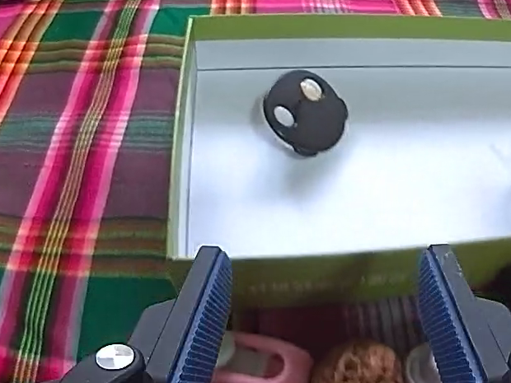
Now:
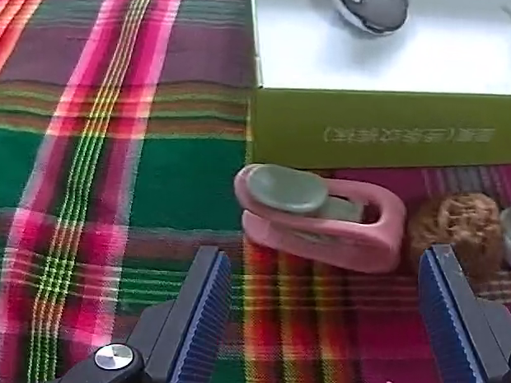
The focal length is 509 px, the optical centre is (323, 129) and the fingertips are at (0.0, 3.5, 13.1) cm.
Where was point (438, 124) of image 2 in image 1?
[349, 273]
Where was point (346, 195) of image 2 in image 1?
[255, 348]
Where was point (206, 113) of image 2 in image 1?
[144, 251]
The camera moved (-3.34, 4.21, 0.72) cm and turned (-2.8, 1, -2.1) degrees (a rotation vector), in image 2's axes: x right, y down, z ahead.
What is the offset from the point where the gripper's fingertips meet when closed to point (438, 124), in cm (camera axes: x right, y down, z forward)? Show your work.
Same point in image 1: (349, 273)
Lens distortion: small
With the camera's turn undone = (349, 273) rotated by (2.8, -1, 2.1) degrees = (335, 247)
Parallax in y = 247 − 124 = 123 px
Pixels from centre = 247 − 129 = 118 px
Depth = (focal length × move down − pixels from centre × move ahead) ÷ parallax = (509 × 4.21 − 118 × 0.72) ÷ 123 = (2142.89 − 84.96) ÷ 123 = 2057.93 ÷ 123 = 16.7 cm
Right of the camera = (x − centre x) × depth ÷ focal length = (438 − 323) × 16.7 ÷ 509 = 3.8 cm
Down from the camera = (y − centre y) × depth ÷ focal length = (124 − 129) × 16.7 ÷ 509 = -0.2 cm
Offset = (right, down, depth) − fingertips = (3.8, -0.2, 16.7) − (0.0, 3.5, 13.1) = (3.8, -3.7, 3.6) cm
Between the fingers? no
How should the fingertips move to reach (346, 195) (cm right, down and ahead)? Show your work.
Same point in image 1: (255, 348)
Lens distortion: too large to triangulate
Depth by eye ≈ 14.3 cm
Right of the camera = (x − centre x) × depth ÷ focal length = (346 − 323) × 14.3 ÷ 509 = 0.6 cm
Down from the camera = (y − centre y) × depth ÷ focal length = (195 − 129) × 14.3 ÷ 509 = 1.9 cm
Offset = (right, down, depth) − fingertips = (0.6, 1.9, 14.3) − (0.0, 3.5, 13.1) = (0.6, -1.6, 1.2) cm
Between the fingers? no
